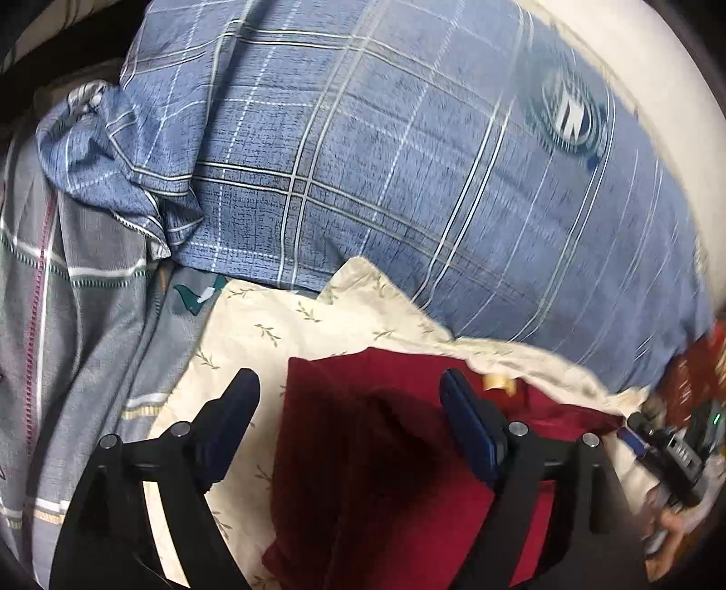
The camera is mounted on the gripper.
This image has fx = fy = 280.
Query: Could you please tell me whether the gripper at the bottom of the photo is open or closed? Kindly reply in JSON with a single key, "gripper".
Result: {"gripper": "open"}
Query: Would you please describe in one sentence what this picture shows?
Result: A black two-fingered gripper is positioned over a dark red cloth item lying on cream fabric with a sprig pattern, with blue plaid fabric behind it and grey striped fabric on the left.
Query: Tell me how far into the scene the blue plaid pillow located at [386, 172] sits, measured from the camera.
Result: The camera is 22.7 centimeters from the blue plaid pillow located at [386, 172].
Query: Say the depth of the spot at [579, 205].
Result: 23.0 centimeters, roughly.
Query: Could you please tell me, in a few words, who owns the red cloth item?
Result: Can't tell from the photo.
